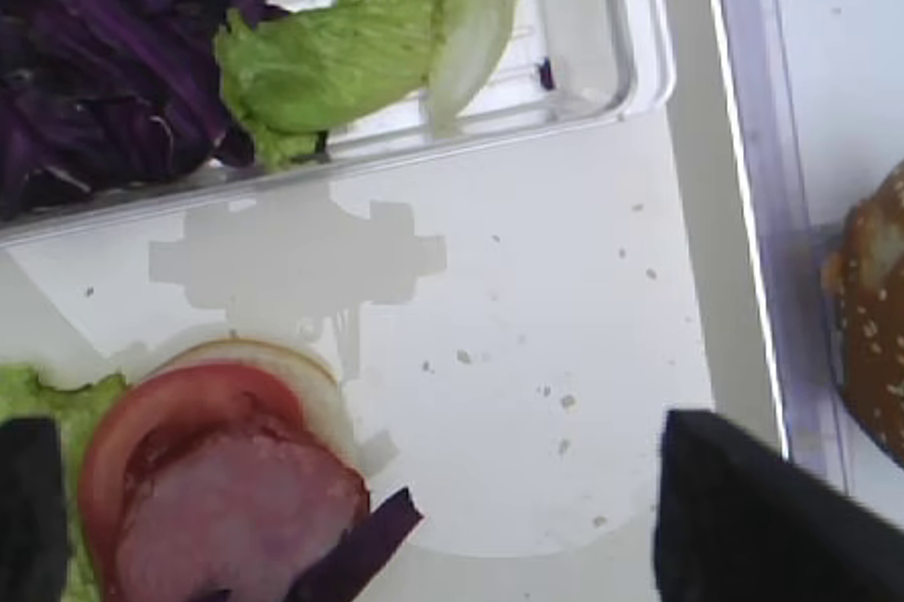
With respect to the gripper, is the tomato slice at (161, 426) located on the left or on the right?
Answer:
Left, I think.
what's the forward distance to the tomato slice at (161, 426) from the fingertips along the gripper's pointing direction
Report lengths in meters.
Answer:
Close to 0.121 m.
